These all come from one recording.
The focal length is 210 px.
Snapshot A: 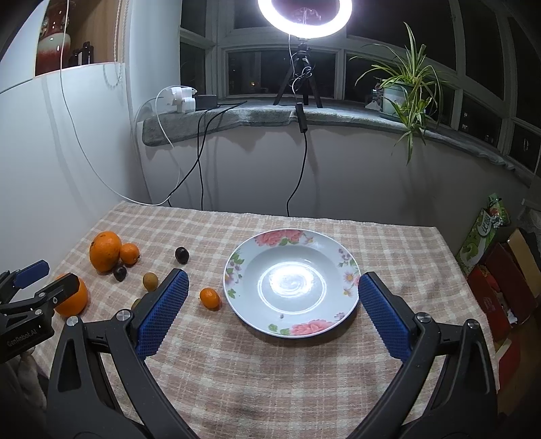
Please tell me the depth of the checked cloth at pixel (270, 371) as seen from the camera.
17.3 centimeters
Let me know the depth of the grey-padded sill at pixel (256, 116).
44.3 centimeters
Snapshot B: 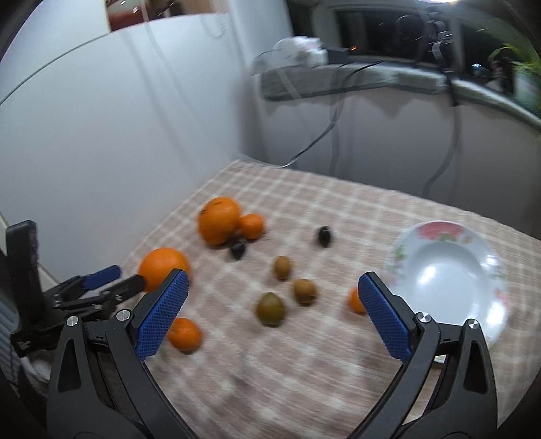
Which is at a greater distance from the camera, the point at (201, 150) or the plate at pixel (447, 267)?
the point at (201, 150)
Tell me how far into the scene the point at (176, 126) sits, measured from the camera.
36.2 centimeters
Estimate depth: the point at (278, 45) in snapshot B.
39.8 centimeters
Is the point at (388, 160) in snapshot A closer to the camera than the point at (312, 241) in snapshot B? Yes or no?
no
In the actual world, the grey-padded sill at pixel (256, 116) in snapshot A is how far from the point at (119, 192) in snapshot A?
43.6 centimeters
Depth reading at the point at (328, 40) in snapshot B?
79.9 centimeters
